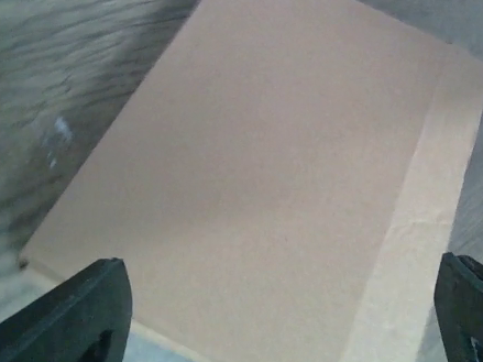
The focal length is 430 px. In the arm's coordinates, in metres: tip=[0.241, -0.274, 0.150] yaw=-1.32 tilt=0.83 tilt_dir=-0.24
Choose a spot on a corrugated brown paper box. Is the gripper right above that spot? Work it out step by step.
Corrugated brown paper box: at (272, 186)
Going straight down, the gripper lands at: (180, 265)
Error right in the picture ≈ 0.038 m
Error up in the picture ≈ 0.034 m
Picture right, in the arm's axes = (cos(yaw), sin(yaw)) = (cos(-1.32), sin(-1.32)) = (0.248, -0.969)
Picture up, in the arm's axes = (-sin(yaw), cos(yaw)) = (0.969, 0.248)
Move = error right × picture right + error up × picture up = 0.038 × (0.248, -0.969) + 0.034 × (0.969, 0.248) = (0.042, -0.028) m
New position = tip + move = (0.241, -0.274) + (0.042, -0.028) = (0.283, -0.302) m
Length of the move = √(0.042² + (-0.028)²) = 0.050 m
Lined up (within 0.02 m)? 0.050 ≥ 0.02, so no
